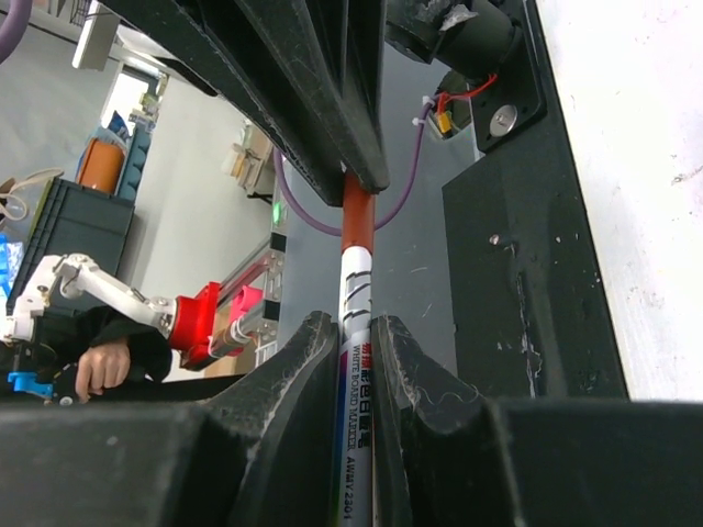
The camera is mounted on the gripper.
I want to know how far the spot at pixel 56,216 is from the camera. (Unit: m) I'd estimate 2.078 meters.
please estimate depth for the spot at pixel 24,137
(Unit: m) Close to 2.440 meters.
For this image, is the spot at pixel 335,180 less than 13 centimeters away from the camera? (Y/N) N.
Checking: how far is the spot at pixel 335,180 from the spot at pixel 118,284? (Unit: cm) They're about 85.8 centimeters apart.
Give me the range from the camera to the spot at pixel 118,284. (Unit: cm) Looks like 91.0 centimeters.
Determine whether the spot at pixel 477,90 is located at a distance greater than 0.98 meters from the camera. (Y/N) N.
